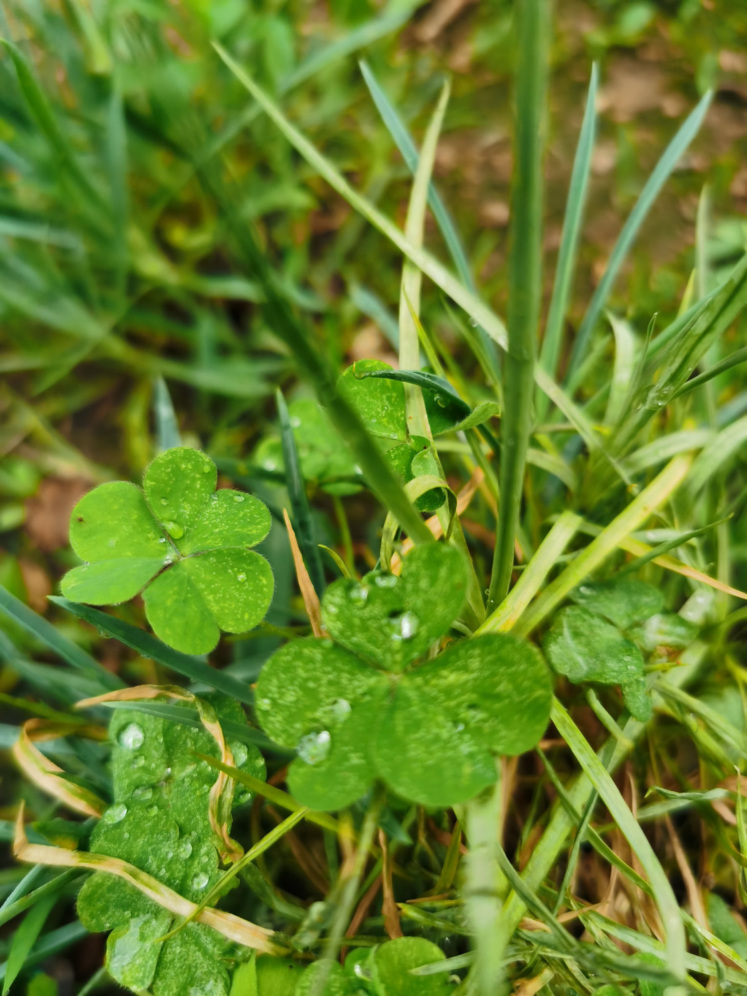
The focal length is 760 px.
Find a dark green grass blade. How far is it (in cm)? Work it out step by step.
Position in the image: (570, 242)
Edges: (540, 418), (597, 66)
Size in the image = √((597 − 540)² + (418 − 66)²) = 357 px
True size ≈ 4.9 cm
Depth = focal length × true size / size in the image = 760 × 4.9 / 357 = 10.4 cm
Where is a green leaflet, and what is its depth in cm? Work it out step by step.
Position in the image: (400, 699)
Edges: (258, 717), (545, 665)
Size in the image = √((545 − 258)² + (717 − 665)²) = 292 px
True size ≈ 2.9 cm
Depth = focal length × true size / size in the image = 760 × 2.9 / 292 = 7.5 cm
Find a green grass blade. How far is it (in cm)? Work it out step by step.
Position in the image: (414, 274)
Edges: (408, 432), (447, 83)
Size in the image = √((447 − 408)² + (432 − 83)²) = 351 px
True size ≈ 4.6 cm
Depth = focal length × true size / size in the image = 760 × 4.6 / 351 = 10.0 cm
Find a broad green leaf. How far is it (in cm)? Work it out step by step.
Position in the image: (179, 562)
Edges: (76, 506), (271, 597)
Size in the image = √((271 − 76)² + (597 − 506)²) = 215 px
True size ≈ 2.6 cm
Depth = focal length × true size / size in the image = 760 × 2.6 / 215 = 9.2 cm
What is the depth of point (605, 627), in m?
0.089
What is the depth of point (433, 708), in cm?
7.6
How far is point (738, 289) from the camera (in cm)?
8.8
